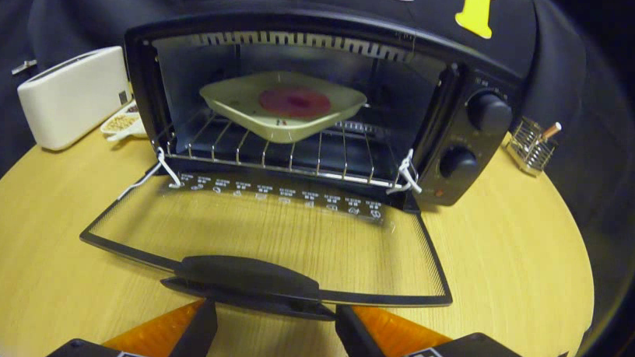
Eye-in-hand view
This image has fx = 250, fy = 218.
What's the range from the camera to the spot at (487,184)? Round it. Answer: 35 centimeters
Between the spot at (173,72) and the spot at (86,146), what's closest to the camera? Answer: The spot at (173,72)
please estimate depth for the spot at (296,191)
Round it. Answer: 27 centimeters
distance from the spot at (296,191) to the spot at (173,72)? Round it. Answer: 19 centimeters
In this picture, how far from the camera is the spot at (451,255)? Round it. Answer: 24 centimeters
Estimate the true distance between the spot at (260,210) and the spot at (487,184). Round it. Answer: 36 centimeters
